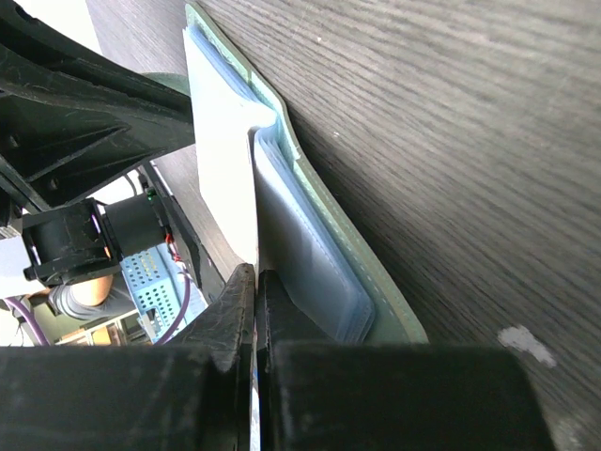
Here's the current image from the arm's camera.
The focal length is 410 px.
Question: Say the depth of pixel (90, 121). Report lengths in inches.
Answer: 6.5

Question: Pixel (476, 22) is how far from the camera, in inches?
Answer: 2.5

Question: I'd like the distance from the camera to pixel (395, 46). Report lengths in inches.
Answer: 3.1

